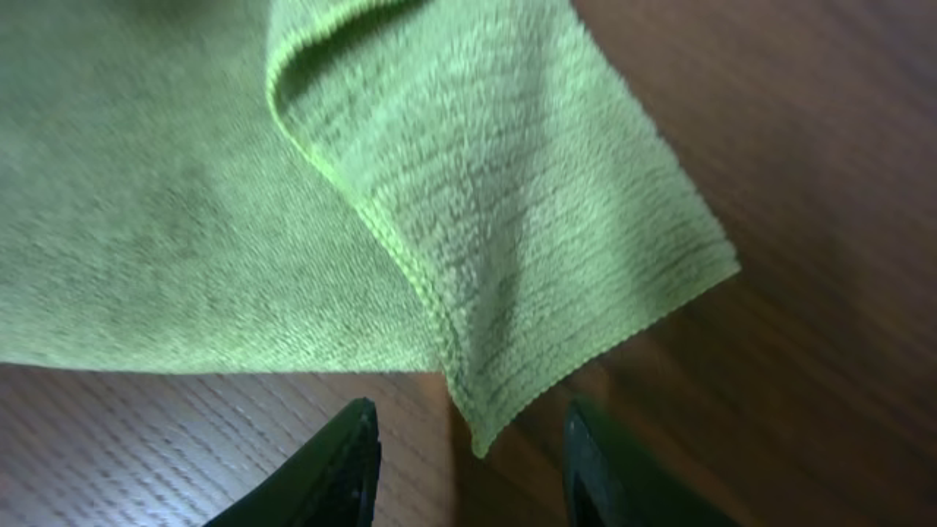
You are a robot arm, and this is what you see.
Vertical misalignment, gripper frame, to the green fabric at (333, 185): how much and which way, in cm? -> up: 3.3
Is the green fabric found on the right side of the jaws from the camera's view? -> no
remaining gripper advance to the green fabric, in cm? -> 6.5
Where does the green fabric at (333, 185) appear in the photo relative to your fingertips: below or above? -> above
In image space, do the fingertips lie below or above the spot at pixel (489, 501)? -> above
